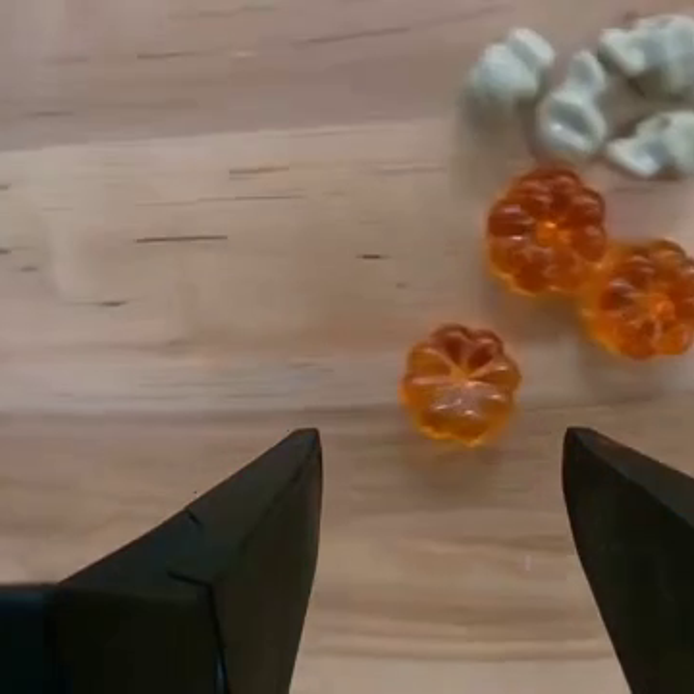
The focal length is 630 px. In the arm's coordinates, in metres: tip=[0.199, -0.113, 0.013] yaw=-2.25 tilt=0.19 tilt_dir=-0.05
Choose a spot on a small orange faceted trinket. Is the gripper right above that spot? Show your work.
Small orange faceted trinket: at (461, 376)
Where the gripper would land: (455, 430)
Error right in the picture: about 0.001 m
Error up in the picture: about 0.010 m
Picture right, in the arm's axes = (cos(yaw), sin(yaw)) = (cos(-2.25), sin(-2.25)) = (-0.628, -0.778)
Picture up, in the arm's axes = (-sin(yaw), cos(yaw)) = (0.778, -0.628)
Move = error right * picture right + error up * picture up = 0.001 * (-0.628, -0.778) + 0.010 * (0.778, -0.628) = (0.007, -0.007) m
Goal = tip + move = (0.199, -0.113) + (0.007, -0.007) = (0.206, -0.120) m
Length of the move = sqrt(0.007^2 + (-0.007)^2) = 0.010 m
Lined up (within 0.02 m)? 0.010 < 0.02, so yes
